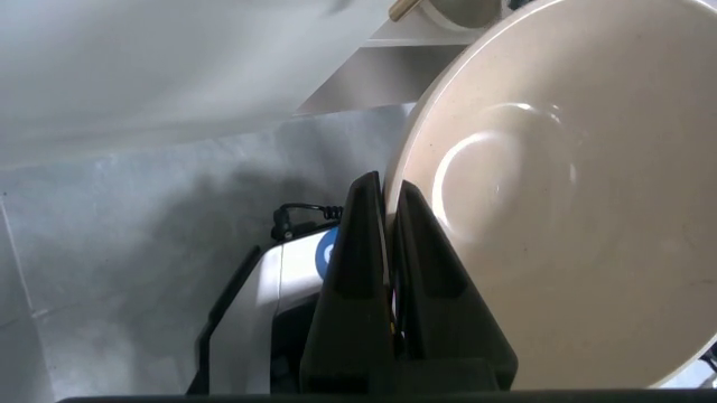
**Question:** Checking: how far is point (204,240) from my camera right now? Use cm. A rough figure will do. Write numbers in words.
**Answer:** seventy centimetres

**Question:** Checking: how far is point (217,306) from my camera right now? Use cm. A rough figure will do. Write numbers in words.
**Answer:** fifty-three centimetres

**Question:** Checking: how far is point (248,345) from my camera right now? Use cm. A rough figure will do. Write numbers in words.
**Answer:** fifty-two centimetres

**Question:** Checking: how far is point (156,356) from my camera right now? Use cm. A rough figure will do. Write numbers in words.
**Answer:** sixty-six centimetres

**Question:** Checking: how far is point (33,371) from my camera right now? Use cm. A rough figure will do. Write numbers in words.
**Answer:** fifty-seven centimetres

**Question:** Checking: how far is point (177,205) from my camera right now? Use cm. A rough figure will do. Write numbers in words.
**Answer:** sixty-seven centimetres

